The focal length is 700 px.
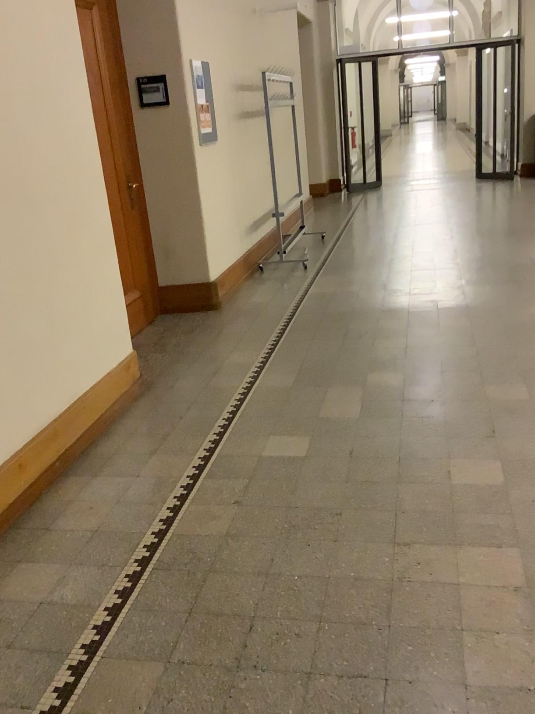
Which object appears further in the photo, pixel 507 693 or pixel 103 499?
pixel 103 499

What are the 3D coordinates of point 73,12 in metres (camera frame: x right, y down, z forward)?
(-0.93, -1.66, 3.33)

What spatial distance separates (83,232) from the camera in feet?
11.2

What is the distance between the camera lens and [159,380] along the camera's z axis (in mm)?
4049

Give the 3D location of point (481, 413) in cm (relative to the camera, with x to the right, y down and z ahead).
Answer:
(99, 26, 324)

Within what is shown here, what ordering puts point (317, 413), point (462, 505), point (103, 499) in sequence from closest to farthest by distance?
1. point (462, 505)
2. point (103, 499)
3. point (317, 413)

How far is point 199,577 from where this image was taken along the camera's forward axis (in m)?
2.31

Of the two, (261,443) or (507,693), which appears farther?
(261,443)

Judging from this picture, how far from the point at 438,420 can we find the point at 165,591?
154 centimetres

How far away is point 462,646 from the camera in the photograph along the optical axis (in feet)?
6.25

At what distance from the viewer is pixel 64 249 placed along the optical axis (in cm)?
321

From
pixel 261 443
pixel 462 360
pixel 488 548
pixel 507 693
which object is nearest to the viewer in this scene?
pixel 507 693

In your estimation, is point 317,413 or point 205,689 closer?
point 205,689

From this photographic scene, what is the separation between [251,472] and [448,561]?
966 mm

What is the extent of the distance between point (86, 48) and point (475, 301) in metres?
2.97

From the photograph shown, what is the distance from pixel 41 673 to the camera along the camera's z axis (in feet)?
6.45

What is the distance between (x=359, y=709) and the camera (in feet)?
5.74

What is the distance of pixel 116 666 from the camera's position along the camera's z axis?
1.97 meters

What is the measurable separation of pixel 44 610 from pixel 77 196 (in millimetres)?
1938

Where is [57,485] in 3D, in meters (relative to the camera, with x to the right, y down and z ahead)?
(-0.88, 0.54, 2.98)

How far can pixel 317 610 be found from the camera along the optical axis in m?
2.10

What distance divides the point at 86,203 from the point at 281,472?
1.65 metres

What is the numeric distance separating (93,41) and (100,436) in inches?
86.2
